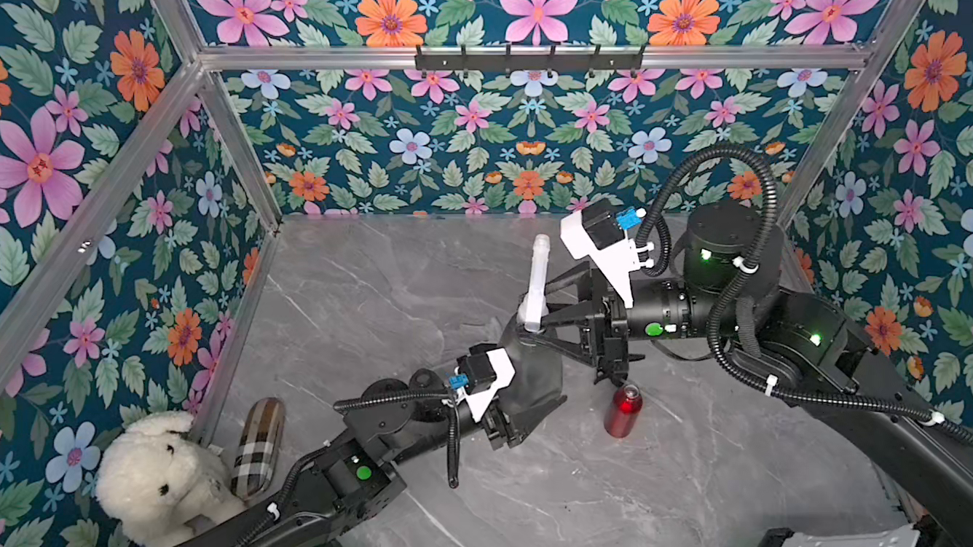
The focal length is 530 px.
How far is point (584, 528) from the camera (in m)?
0.819
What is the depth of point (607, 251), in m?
0.452
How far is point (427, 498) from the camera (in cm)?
85.0
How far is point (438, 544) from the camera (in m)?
0.807
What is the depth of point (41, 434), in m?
0.663
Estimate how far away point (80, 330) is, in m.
0.726
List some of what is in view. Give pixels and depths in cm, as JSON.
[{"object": "plaid cylinder pouch", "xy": [258, 444], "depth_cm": 86.7}, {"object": "red can", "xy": [620, 417], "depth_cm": 87.3}]
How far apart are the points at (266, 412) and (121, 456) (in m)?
0.238
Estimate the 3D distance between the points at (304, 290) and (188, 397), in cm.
28.0
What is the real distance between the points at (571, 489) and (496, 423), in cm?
34.9
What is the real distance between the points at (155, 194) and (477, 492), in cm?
71.6
